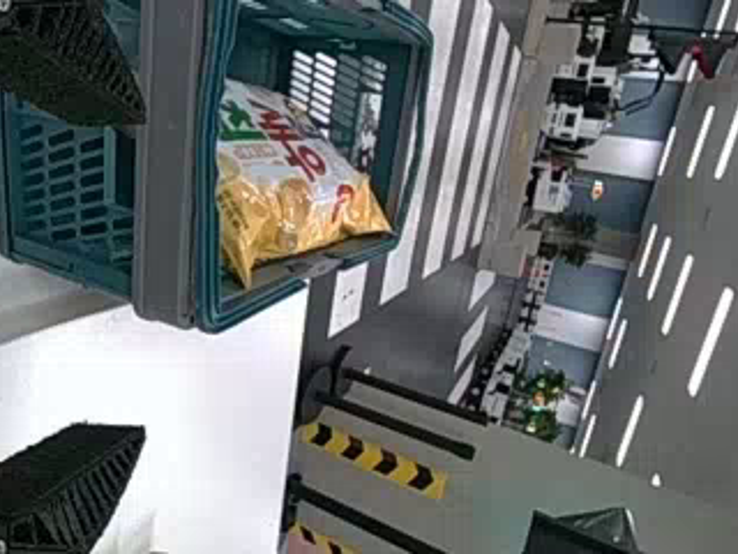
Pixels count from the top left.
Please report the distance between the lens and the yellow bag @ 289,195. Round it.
0.33 meters, roughly.

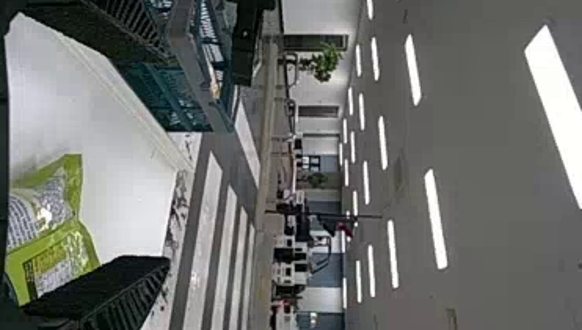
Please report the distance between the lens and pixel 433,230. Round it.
4.41 meters, roughly.

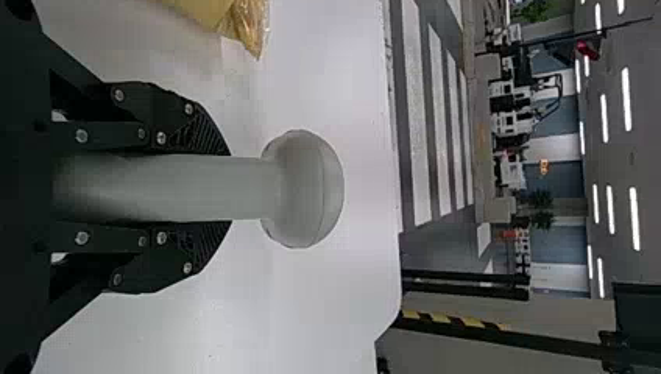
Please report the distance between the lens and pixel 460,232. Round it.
4.77 meters, roughly.

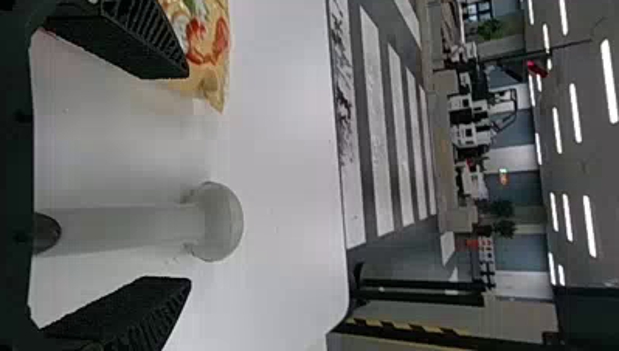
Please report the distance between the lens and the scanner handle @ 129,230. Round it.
0.23 meters, roughly.

